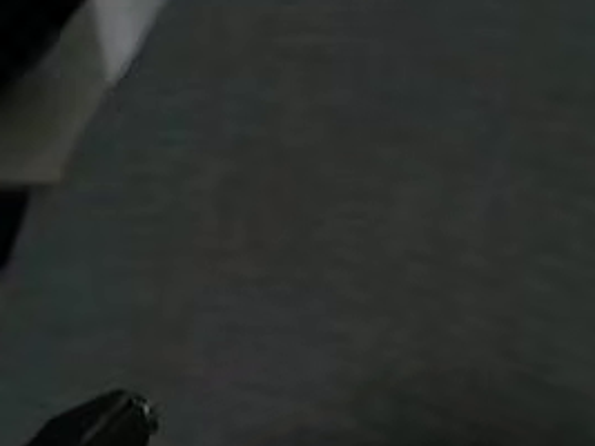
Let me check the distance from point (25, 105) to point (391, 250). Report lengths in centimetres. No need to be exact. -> 79 cm
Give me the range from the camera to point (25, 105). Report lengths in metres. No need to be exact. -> 0.96 m
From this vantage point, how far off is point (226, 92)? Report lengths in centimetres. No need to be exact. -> 28 cm
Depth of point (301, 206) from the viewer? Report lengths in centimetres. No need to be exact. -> 25 cm
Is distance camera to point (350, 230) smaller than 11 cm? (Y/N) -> N
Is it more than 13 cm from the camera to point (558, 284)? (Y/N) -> Y
